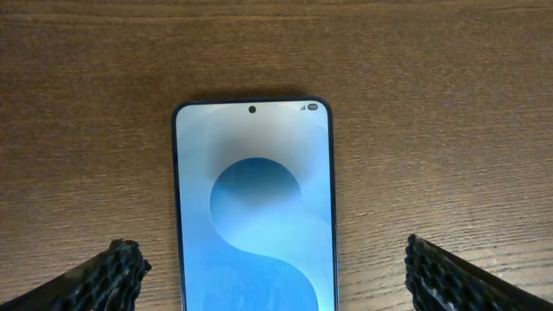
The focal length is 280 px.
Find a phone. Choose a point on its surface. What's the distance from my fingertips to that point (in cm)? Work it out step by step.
Where the fingertips would meet: at (274, 255), depth: about 9.5 cm
Phone: at (254, 149), depth: about 13.1 cm
Forward = object depth - fingertip depth = 13.1 - 9.5 = 3.6 cm
Right of the fingertips: about -1.0 cm
Down from the fingertips: about -3.7 cm
Total distance = sqrt(forward^2 + right^2 + down^2) = sqrt(3.6^2 + (-1.0)^2 + (-3.7)^2) = 5.3 cm
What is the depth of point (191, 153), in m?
0.130
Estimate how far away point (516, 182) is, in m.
0.154
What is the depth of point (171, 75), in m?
0.142
